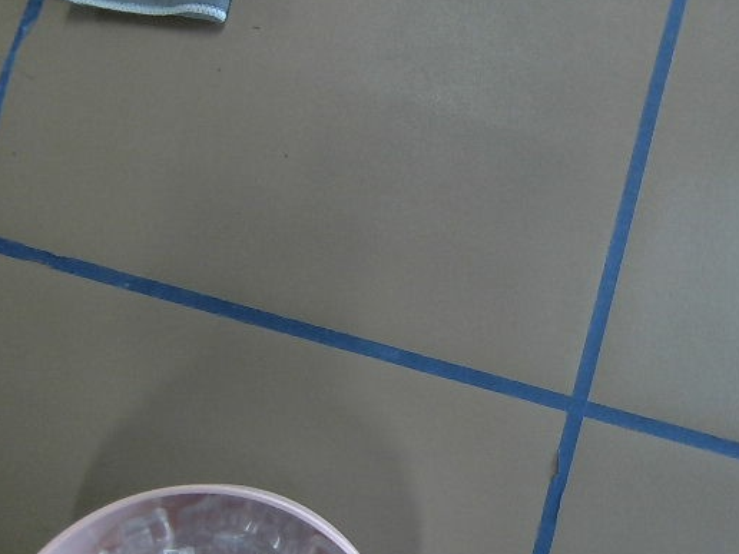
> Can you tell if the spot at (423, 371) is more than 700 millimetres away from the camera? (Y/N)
N.
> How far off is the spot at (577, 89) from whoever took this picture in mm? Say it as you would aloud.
Four hundred twenty-six millimetres.
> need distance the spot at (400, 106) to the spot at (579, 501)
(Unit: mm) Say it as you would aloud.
Two hundred seventy-three millimetres.
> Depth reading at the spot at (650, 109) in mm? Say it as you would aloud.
Four hundred twenty-four millimetres.
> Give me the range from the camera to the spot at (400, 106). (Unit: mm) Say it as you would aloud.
Four hundred twenty-seven millimetres.
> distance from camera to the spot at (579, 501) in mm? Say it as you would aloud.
Four hundred four millimetres.
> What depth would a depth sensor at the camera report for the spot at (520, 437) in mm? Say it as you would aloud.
Four hundred eight millimetres.
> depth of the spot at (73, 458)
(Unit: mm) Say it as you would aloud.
Four hundred ten millimetres.
